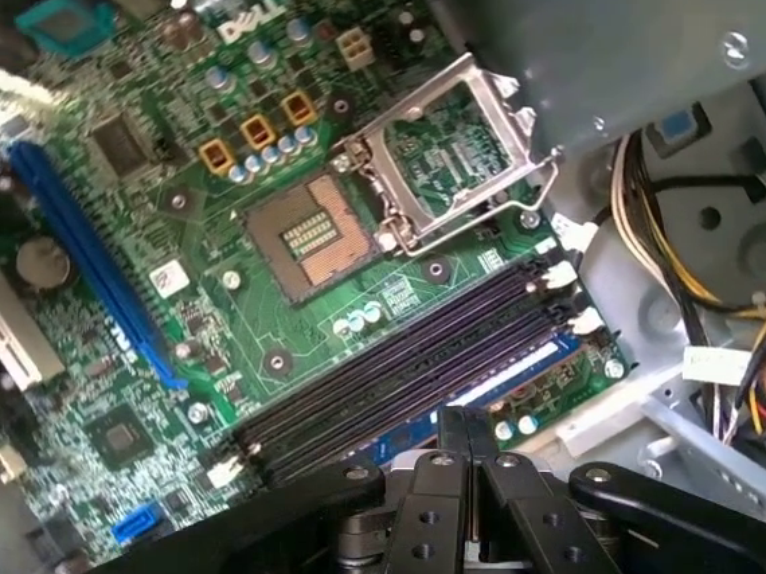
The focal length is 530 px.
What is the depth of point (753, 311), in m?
0.205
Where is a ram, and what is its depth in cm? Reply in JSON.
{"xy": [512, 371], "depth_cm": 19.5}
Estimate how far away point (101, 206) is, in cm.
21.0
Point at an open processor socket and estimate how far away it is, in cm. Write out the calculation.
Pixel: (315, 233)
Edge pixels: (283, 189), (336, 281)
Apparent span = sqrt((336 - 283)^2 + (281 - 189)^2) = 106 px
Real span ≈ 4.2 cm
Distance from the camera = focal length * real span / apparent span = 530 * 4.2 / 106 = 21.0 cm
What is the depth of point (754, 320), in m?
0.206
